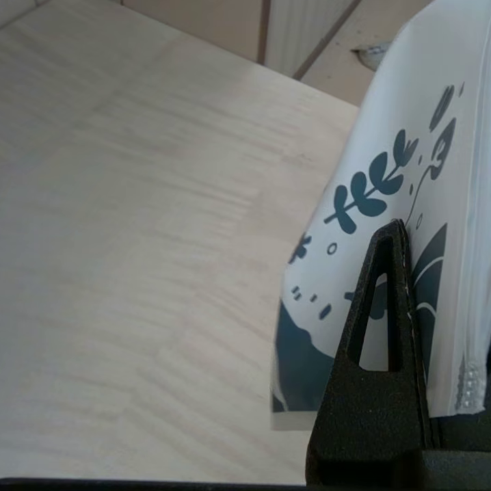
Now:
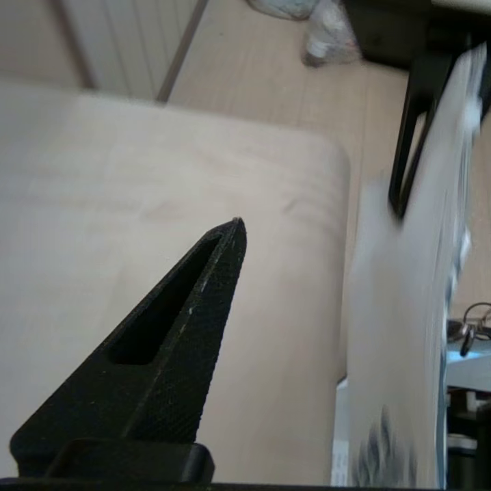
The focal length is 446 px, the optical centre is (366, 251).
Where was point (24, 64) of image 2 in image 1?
[223, 32]
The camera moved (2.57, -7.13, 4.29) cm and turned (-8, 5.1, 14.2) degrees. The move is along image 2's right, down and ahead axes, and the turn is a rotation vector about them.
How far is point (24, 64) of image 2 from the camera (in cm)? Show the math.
Same point in image 1: (223, 32)
Lens distortion: too large to triangulate
Estimated depth ≈ 28.9 cm
